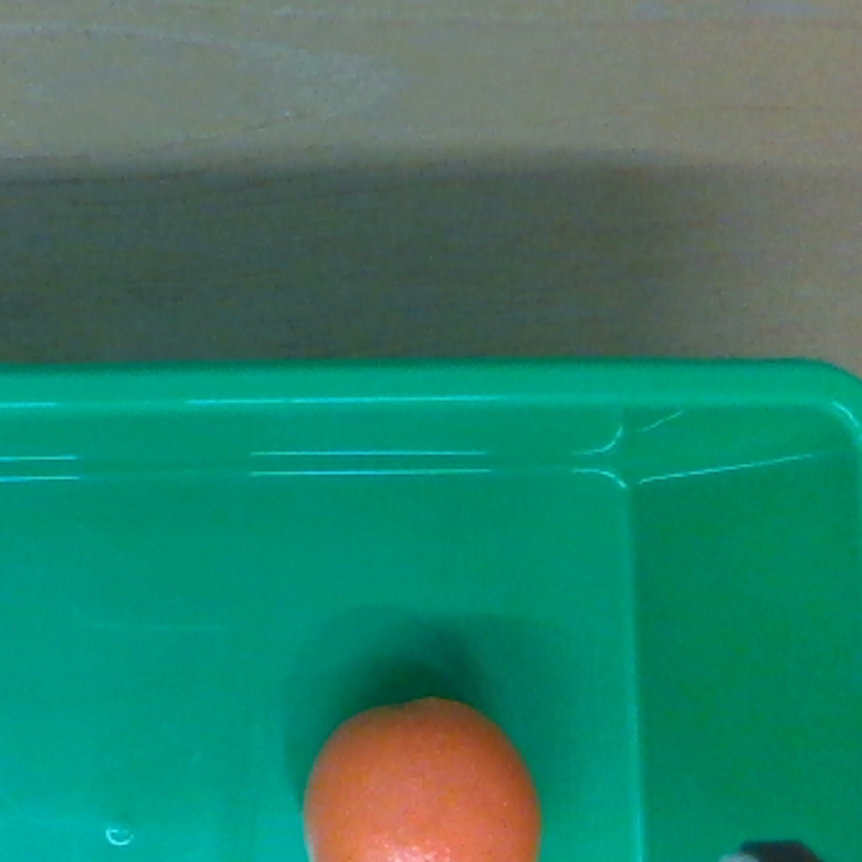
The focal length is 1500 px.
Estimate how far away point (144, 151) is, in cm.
50.7
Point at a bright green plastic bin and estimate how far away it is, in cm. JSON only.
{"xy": [176, 401], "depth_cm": 37.3}
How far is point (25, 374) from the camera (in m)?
0.372
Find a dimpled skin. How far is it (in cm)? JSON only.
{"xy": [423, 808], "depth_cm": 43.7}
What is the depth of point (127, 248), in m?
0.506
